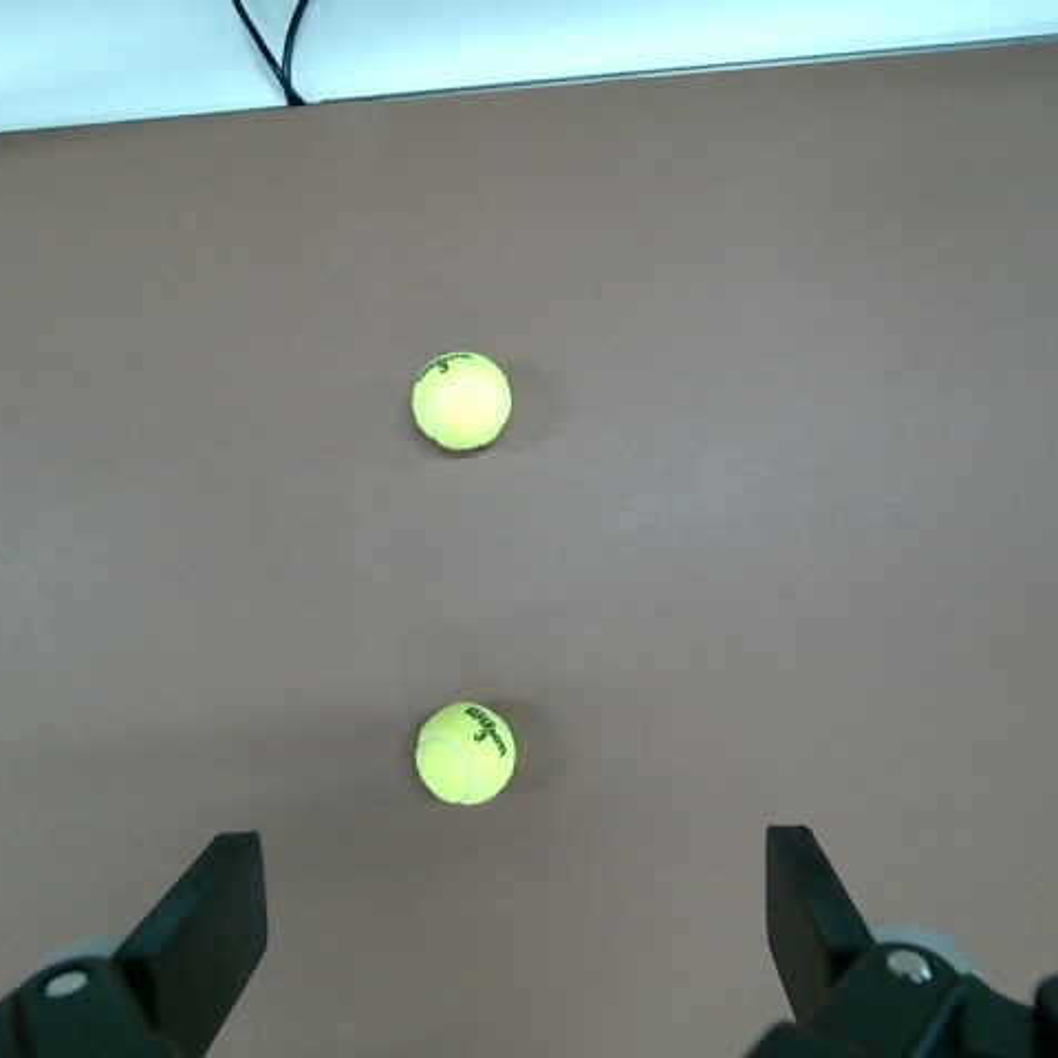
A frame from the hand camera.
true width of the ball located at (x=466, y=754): 6.5 centimetres
